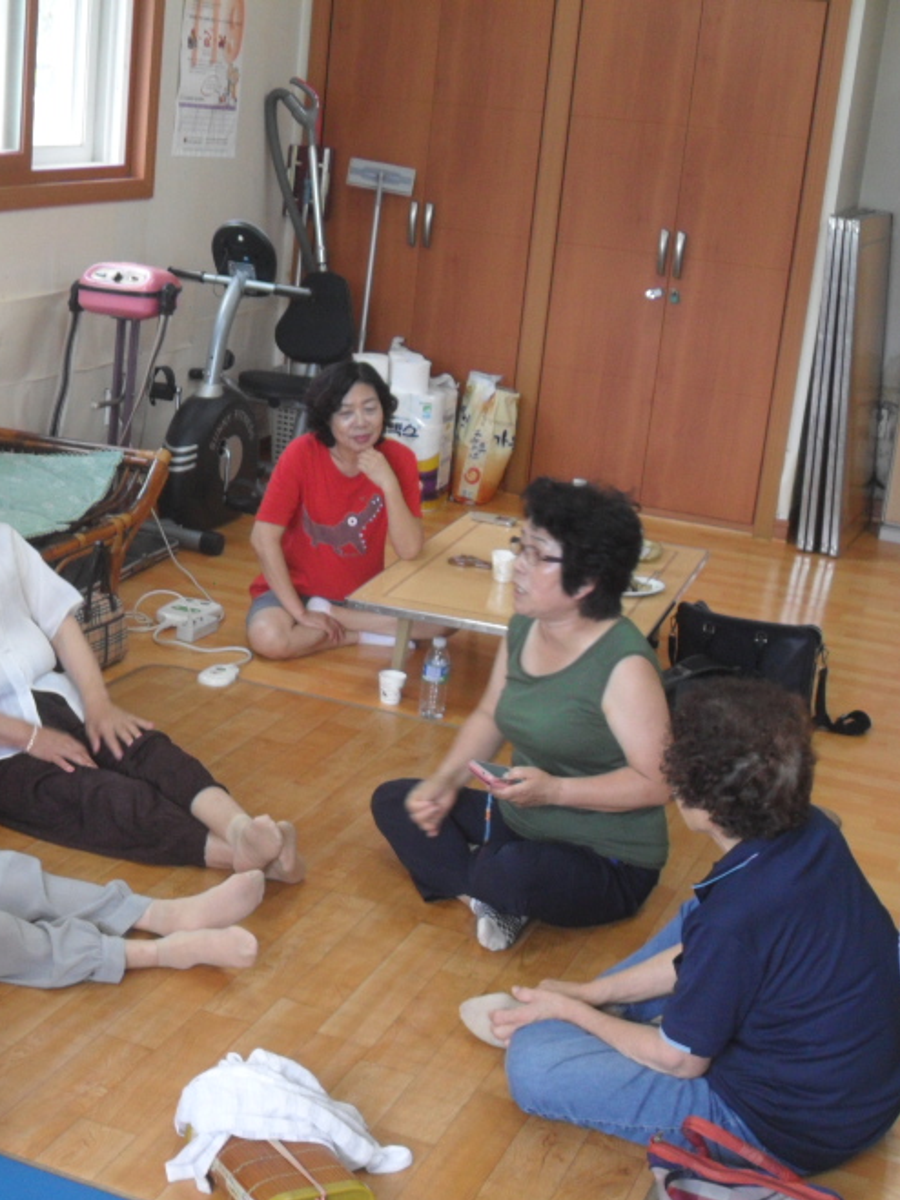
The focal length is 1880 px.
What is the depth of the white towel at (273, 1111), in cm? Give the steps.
Edge pixels: (165, 1174), (410, 1149)
Real span ~ 37.1 cm
Span in pixels = sqrt((410 - 165)**2 + (1174 - 1149)**2) = 246 px
Distance from the camera = focal length * real span / span in pixels = 1880 * 37.1 / 246 = 283.5 cm
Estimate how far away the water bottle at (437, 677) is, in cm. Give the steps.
Edge pixels: (441, 634), (431, 720)
Real span ~ 21.8 cm
Span in pixels = sqrt((441 - 431)**2 + (720 - 634)**2) = 87 px
Distance from the camera = focal length * real span / span in pixels = 1880 * 21.8 / 87 = 471.1 cm
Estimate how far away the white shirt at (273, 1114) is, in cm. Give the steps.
Edge pixels: (165, 1174), (410, 1149)
Real span ~ 37.1 cm
Span in pixels = sqrt((410 - 165)**2 + (1174 - 1149)**2) = 246 px
Distance from the camera = focal length * real span / span in pixels = 1880 * 37.1 / 246 = 283.5 cm
